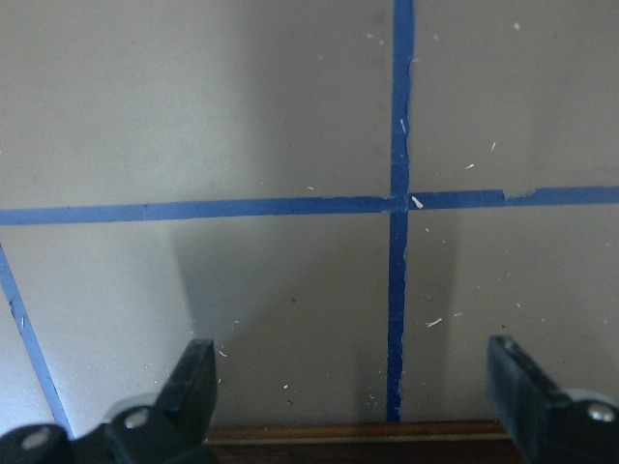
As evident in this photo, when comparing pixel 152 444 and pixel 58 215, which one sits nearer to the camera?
pixel 152 444

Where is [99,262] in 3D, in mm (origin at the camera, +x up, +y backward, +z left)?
(-19, -268, 129)

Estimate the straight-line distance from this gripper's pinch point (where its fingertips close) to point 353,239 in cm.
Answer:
9.9

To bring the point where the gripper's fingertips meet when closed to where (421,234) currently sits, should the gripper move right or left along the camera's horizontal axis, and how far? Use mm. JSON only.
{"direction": "right", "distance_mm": 46}

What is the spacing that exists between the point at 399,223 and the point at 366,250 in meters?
0.024

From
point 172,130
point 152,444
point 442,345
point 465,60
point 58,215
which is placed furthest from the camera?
point 442,345

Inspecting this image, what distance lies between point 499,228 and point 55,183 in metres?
0.245

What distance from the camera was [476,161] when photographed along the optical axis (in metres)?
0.231

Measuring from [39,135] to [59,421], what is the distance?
0.693ft

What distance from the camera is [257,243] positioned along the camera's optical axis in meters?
0.256

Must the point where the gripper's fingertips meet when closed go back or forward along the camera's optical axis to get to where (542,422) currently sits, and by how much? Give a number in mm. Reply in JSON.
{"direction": "back", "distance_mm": 59}

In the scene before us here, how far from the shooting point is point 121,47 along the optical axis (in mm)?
218

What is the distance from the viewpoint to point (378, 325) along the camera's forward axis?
0.275 metres

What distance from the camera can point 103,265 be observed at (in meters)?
0.269

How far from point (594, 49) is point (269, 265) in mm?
194

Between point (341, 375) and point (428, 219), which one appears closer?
point (428, 219)

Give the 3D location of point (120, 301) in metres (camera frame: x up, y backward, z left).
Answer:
(-0.043, -0.279, 0.121)

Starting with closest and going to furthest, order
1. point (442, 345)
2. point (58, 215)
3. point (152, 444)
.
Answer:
point (152, 444) → point (58, 215) → point (442, 345)

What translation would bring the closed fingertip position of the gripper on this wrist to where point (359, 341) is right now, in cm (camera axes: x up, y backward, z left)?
(-3.0, -12.1, -1.5)

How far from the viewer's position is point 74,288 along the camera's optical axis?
277 millimetres

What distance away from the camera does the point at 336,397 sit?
0.984 ft

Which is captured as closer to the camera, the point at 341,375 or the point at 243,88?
the point at 243,88

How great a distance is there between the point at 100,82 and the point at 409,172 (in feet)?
0.534

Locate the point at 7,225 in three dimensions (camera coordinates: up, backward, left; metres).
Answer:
(0.003, -0.262, 0.180)

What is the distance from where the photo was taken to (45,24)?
0.708ft

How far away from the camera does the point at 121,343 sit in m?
0.292
